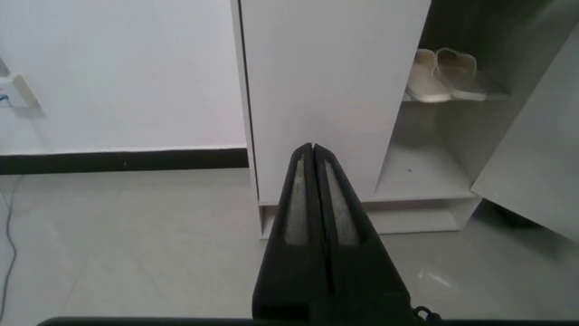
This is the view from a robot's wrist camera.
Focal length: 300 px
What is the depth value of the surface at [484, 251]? 28.2in.
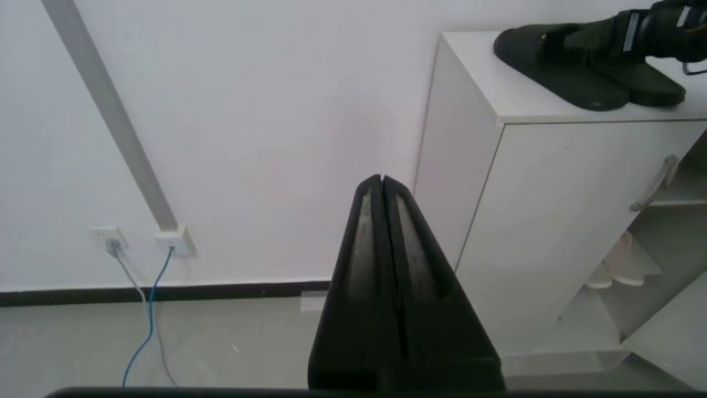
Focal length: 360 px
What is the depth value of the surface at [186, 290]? 40.2in.
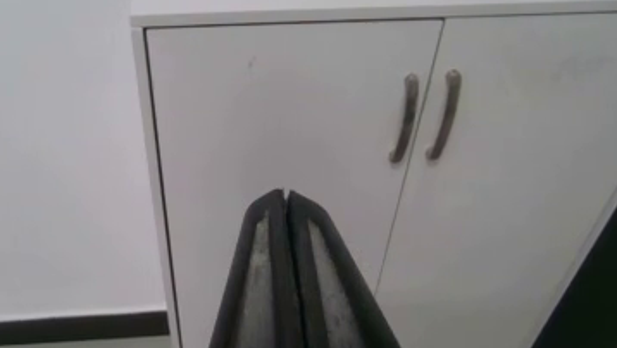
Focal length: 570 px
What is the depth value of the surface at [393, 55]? 19.5in.
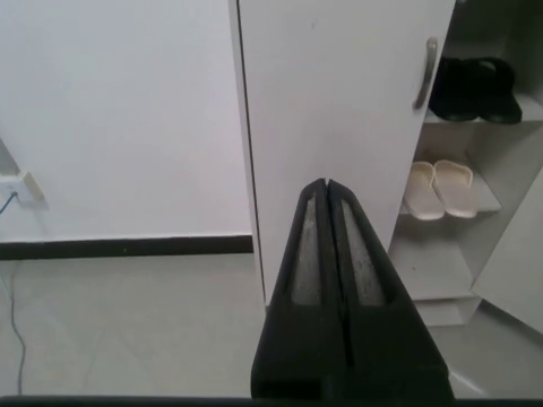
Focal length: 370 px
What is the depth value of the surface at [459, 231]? 34.9in.
